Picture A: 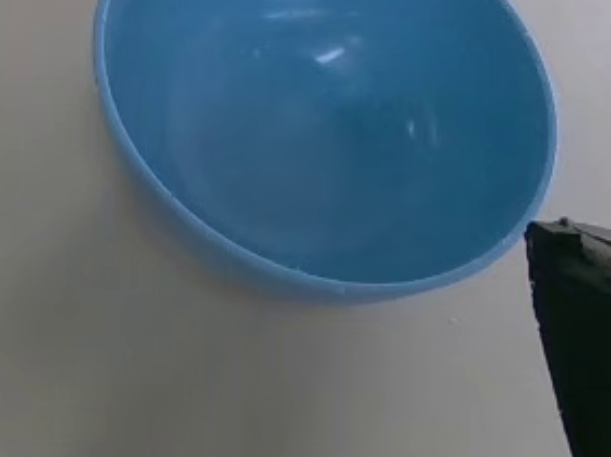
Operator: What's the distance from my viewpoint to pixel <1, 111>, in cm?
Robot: 24.9
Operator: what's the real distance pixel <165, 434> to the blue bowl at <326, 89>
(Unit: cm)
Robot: 11.9
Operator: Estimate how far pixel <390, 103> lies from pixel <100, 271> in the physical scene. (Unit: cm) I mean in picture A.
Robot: 10.5
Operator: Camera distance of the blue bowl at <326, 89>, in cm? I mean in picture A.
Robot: 27.6
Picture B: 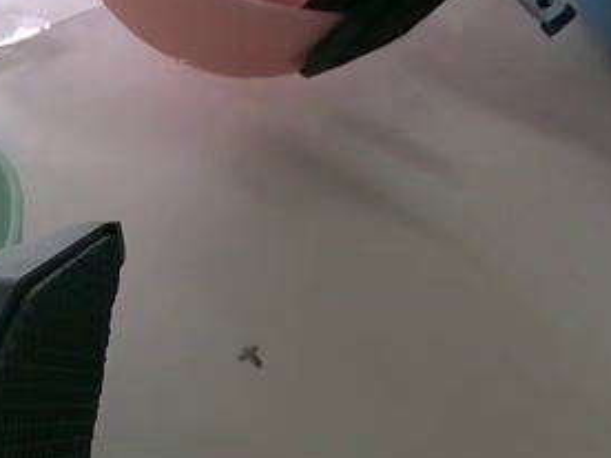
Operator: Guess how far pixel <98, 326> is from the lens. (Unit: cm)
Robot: 9.5
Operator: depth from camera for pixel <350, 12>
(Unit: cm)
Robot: 32.4
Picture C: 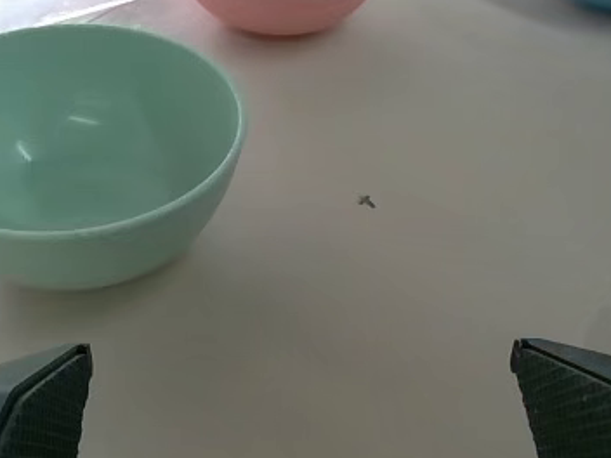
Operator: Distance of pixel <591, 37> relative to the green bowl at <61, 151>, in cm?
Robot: 33.2
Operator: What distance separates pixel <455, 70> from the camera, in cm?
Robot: 40.3
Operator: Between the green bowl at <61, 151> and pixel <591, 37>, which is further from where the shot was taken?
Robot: pixel <591, 37>
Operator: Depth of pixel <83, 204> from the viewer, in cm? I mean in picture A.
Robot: 24.6
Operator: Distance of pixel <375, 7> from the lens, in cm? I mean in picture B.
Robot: 32.0
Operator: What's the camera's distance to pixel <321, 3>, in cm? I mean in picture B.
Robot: 32.4
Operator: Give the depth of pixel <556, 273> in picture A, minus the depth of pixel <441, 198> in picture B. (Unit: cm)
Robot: -22.5
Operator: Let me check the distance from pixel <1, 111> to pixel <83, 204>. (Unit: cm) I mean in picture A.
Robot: 4.0
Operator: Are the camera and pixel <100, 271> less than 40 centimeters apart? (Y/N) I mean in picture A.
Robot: Y
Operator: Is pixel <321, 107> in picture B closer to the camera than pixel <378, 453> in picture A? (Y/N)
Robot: N
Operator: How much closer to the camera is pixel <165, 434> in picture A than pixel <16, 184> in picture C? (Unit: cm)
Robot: 5.1
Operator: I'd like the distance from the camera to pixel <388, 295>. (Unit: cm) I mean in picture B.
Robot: 28.2
